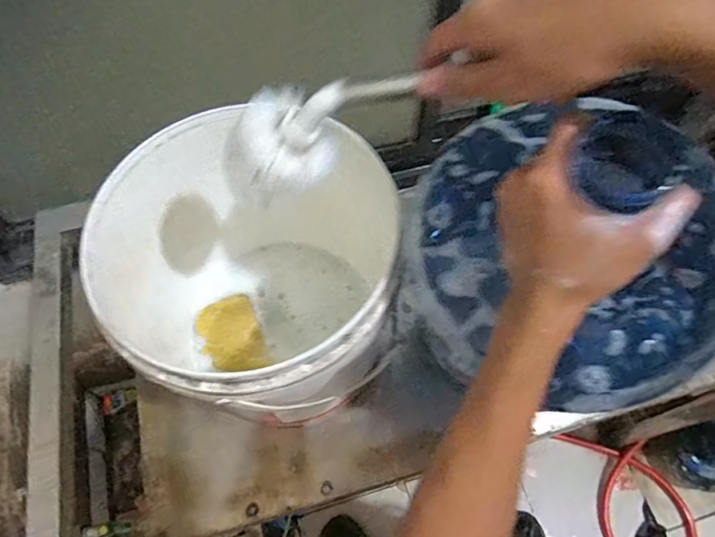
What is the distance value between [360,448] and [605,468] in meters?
0.929

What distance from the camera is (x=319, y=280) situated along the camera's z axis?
2.480ft

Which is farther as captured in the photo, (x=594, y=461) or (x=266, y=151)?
(x=594, y=461)

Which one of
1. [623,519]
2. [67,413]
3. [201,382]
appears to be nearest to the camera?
[201,382]

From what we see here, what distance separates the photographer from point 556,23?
0.835ft

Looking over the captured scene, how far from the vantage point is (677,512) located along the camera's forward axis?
4.100ft

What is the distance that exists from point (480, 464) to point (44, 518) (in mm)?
402

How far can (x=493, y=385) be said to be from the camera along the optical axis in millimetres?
321

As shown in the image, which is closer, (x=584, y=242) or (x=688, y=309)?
(x=584, y=242)

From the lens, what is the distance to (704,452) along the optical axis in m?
1.256

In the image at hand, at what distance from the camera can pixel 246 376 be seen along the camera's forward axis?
41.9cm

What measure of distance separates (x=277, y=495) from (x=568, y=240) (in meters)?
0.533

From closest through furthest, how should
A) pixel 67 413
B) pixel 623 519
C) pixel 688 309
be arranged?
pixel 688 309 < pixel 67 413 < pixel 623 519

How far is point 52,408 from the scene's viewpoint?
1.680ft

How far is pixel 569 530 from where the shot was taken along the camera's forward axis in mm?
1288

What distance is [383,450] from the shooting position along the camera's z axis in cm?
67.2

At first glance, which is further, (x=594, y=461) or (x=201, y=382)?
(x=594, y=461)

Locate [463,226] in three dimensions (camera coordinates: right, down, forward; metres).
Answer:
(0.081, -0.032, 0.386)

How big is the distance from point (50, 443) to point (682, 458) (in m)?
1.403

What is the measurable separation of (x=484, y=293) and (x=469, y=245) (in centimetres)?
3.8

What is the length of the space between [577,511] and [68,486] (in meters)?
1.234

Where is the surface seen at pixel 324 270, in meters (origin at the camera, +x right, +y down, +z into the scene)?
(-0.050, 0.003, 0.764)

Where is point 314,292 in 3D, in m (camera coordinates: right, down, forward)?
(-0.064, 0.036, 0.743)
